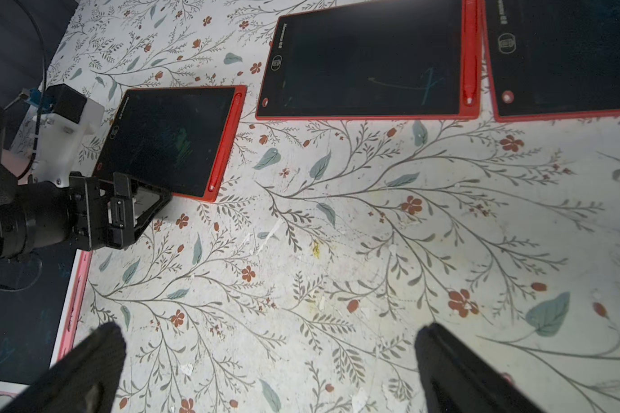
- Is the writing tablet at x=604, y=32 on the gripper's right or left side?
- Hmm, right.
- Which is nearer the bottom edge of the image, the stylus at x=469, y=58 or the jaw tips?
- The jaw tips are nearer the bottom of the image than the stylus at x=469, y=58.
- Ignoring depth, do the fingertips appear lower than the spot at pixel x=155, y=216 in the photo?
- Yes.
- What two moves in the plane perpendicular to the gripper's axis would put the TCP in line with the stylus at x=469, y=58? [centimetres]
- Move the gripper 17.6 centimeters to the right and 4.9 centimeters up.
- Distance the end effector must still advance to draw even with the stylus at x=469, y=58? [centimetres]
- About 22.8 centimeters along the axis.
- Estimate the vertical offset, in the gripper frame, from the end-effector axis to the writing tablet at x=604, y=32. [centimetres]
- A correction of 7.1 centimeters up.
